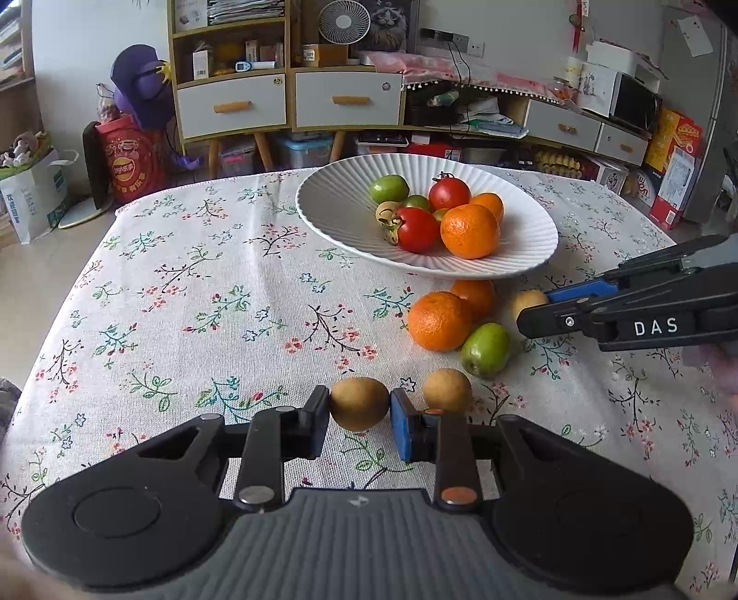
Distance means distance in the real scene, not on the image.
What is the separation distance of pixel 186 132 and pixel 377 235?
1.04 m

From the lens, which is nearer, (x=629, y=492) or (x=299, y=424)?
(x=629, y=492)

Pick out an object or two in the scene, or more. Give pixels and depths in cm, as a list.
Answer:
- floral tablecloth (184,295): 23.0 cm

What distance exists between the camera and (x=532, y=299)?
0.624ft

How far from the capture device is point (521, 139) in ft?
3.74

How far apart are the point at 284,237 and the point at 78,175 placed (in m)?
1.47

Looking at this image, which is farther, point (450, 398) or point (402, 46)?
point (402, 46)

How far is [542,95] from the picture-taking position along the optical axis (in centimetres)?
102.8

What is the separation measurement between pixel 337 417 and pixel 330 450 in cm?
2.6

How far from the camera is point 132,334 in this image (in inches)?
7.89

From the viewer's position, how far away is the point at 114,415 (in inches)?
6.14

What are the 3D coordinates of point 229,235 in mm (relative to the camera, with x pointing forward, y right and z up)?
(285, -115, 71)

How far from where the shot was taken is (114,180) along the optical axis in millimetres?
983

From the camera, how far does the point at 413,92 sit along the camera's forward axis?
995mm

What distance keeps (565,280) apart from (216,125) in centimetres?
111.1

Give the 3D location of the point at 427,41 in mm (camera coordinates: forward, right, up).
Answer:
(1053, 282, 1123)

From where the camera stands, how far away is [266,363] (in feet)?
0.63

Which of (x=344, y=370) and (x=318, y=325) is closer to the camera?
(x=344, y=370)
